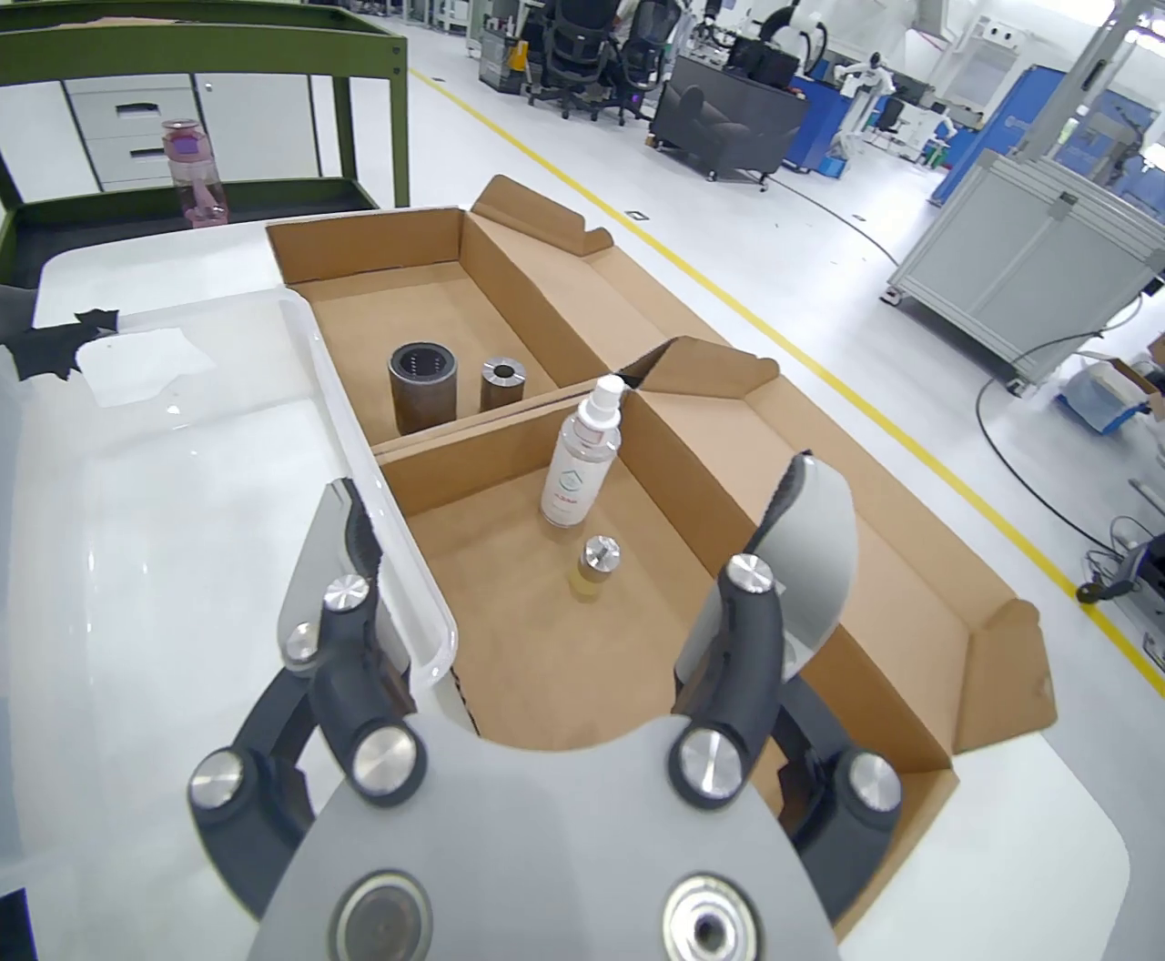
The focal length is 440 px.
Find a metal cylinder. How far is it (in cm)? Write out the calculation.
Location: (434, 409)
Endpoints: (391, 391), (456, 381)
Size in pixels = √((456 - 391)² + (391 - 381)²) = 66 px
Physical size ≈ 4.9 cm
Depth = focal length · physical size / size in pixels = 440 · 4.9 / 66 = 32.7 cm
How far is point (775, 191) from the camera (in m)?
3.590
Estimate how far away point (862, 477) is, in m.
0.452
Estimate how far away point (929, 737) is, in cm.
23.8
